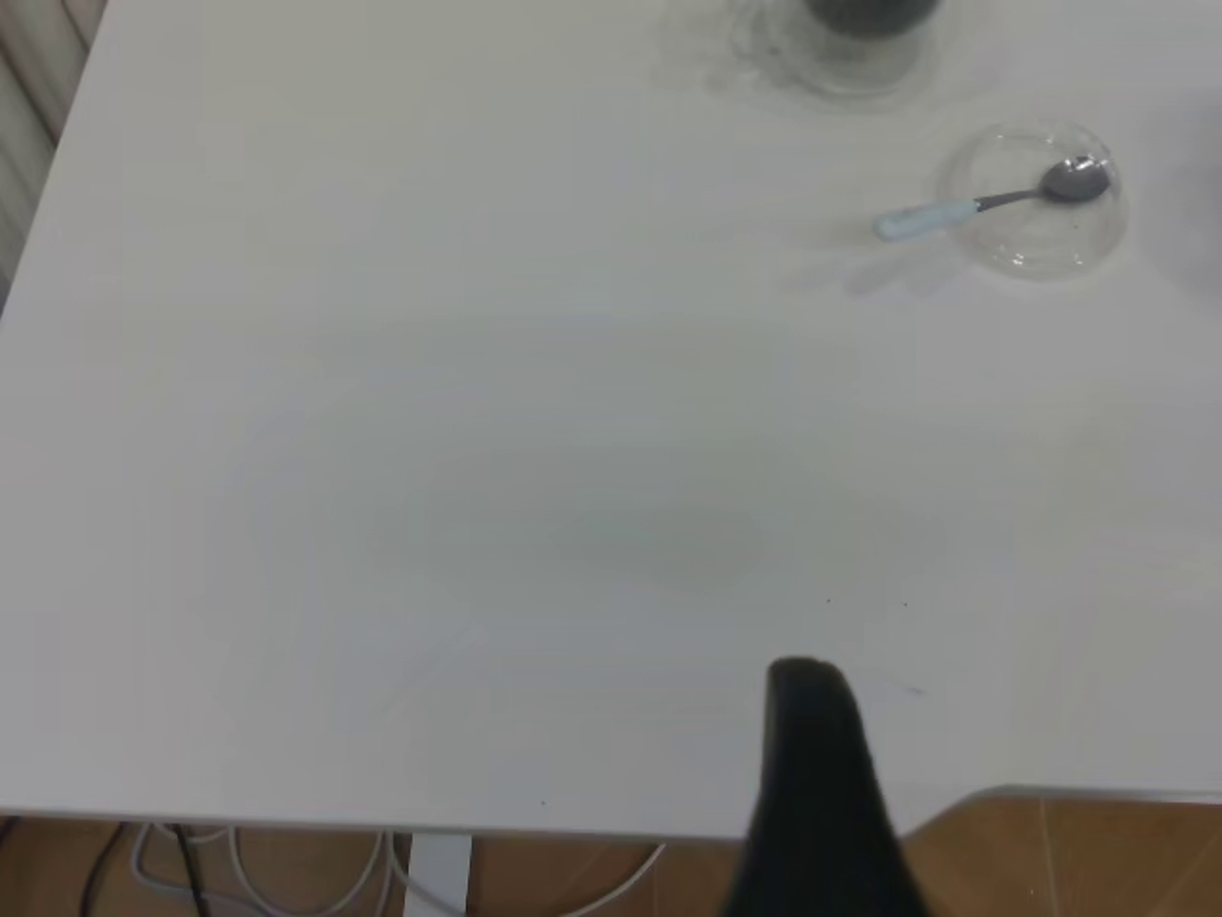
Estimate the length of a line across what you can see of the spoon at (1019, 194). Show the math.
True size ≈ 12.1 cm
Endpoints: (875, 231), (1107, 173)
Size in pixels = sqrt((1107 - 875)^2 + (231 - 173)^2) = 239 px
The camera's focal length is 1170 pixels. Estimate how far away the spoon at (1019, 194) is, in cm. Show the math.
Depth = focal length * true size / size in pixels = 1170 * 12.1 / 239 = 59.2 cm
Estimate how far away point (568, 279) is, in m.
0.553
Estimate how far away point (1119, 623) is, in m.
0.481
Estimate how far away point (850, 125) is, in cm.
59.2
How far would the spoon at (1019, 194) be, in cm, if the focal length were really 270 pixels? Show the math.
Depth = focal length * true size / size in pixels = 270 * 12.1 / 239 = 13.7 cm
